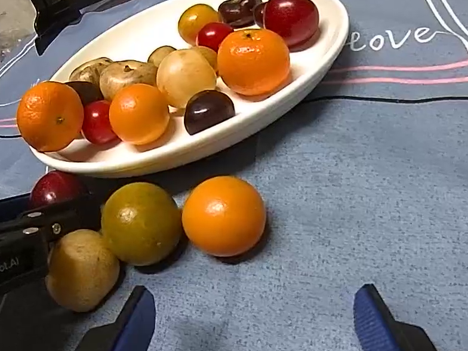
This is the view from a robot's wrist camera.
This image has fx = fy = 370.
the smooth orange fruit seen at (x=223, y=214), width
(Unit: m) 0.035m or so.
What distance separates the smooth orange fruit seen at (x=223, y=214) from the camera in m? Its depth is about 0.146m.
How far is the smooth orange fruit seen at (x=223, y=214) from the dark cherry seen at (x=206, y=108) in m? approx 0.072m
